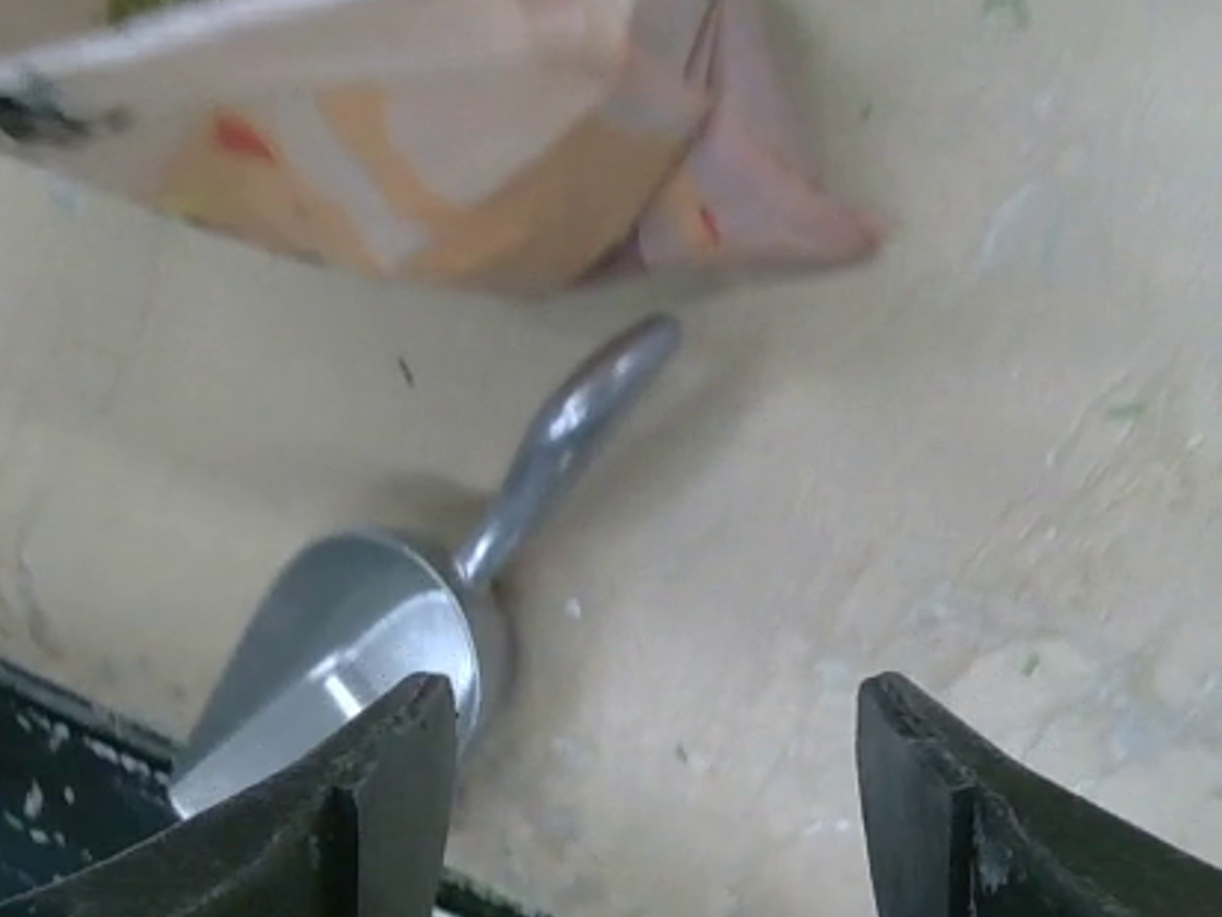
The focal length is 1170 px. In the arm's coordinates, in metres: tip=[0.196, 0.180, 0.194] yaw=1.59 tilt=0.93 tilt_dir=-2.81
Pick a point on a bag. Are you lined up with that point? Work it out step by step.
Bag: at (392, 78)
Where the gripper would land if it went straight down: (919, 618)
Gap right in the picture ≈ -0.053 m
Gap up in the picture ≈ 0.095 m
Picture right, in the arm's axes = (cos(yaw), sin(yaw)) = (cos(1.59), sin(1.59)) = (-0.019, 1.000)
Picture up, in the arm's axes = (-sin(yaw), cos(yaw)) = (-1.000, -0.019)
Move = gap right × picture right + gap up × picture up = -0.053 × (-0.019, 1.000) + 0.095 × (-1.000, -0.019) = (-0.094, -0.055) m
Goal = tip + move = (0.196, 0.180) + (-0.094, -0.055) = (0.102, 0.125) m
Distance to move = √((-0.094)² + (-0.055)²) = 0.109 m
Lined up (within 0.02 m)? 0.109 ≥ 0.02, so no
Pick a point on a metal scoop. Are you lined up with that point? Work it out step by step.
Metal scoop: at (371, 610)
Where the gripper would land if it went straight down: (919, 618)
Gap right in the picture ≈ -0.165 m
Gap up in the picture ≈ 0.000 m
Picture right, in the arm's axes = (cos(yaw), sin(yaw)) = (cos(1.59), sin(1.59)) = (-0.019, 1.000)
Picture up, in the arm's axes = (-sin(yaw), cos(yaw)) = (-1.000, -0.019)
Move = gap right × picture right + gap up × picture up = -0.165 × (-0.019, 1.000) + 0.000 × (-1.000, -0.019) = (0.003, -0.165) m
Goal = tip + move = (0.196, 0.180) + (0.003, -0.165) = (0.199, 0.015) m
Distance to move = √(0.003² + (-0.165)²) = 0.165 m
Lined up (within 0.02 m)? 0.165 ≥ 0.02, so no
